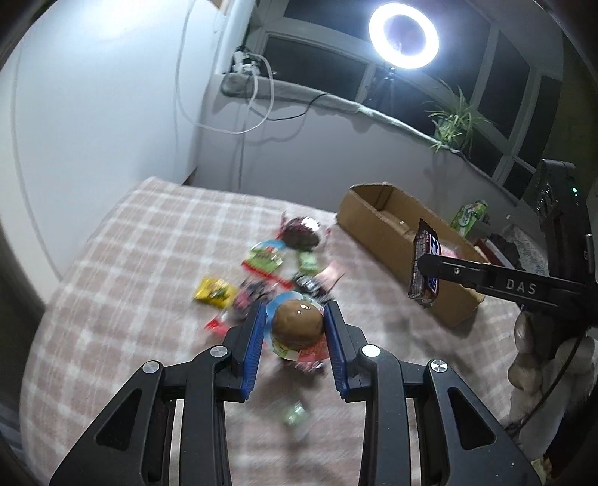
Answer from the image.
Please compute the straight-line distance between the spot at (487, 204) and the spot at (332, 162). (Unit: inches) Round it. Use a full sentence.

The spot at (487, 204) and the spot at (332, 162) are 31 inches apart.

What's the z-distance of the spot at (409, 264) from the camera, in inches? Round it. Use a full sentence.

The range from the camera to the spot at (409, 264) is 11 inches.

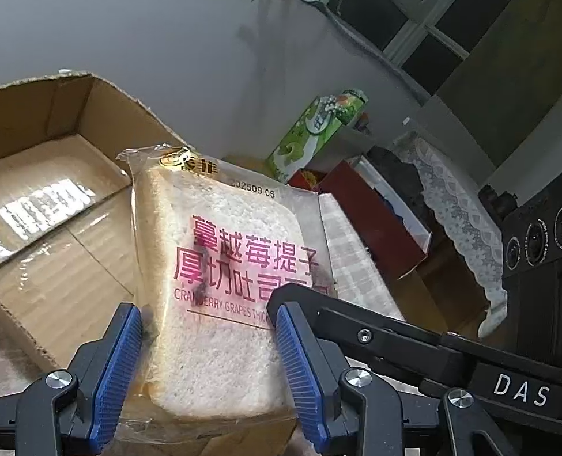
Please compute the straight-line distance between the spot at (210, 335) and the spot at (321, 151). (Unit: inches) Round it. Use a full sentence.

The spot at (210, 335) and the spot at (321, 151) are 32 inches apart.

What's the z-distance of the spot at (296, 275) from the camera, in inches? Round it. Use a full sentence.

The range from the camera to the spot at (296, 275) is 6 inches.

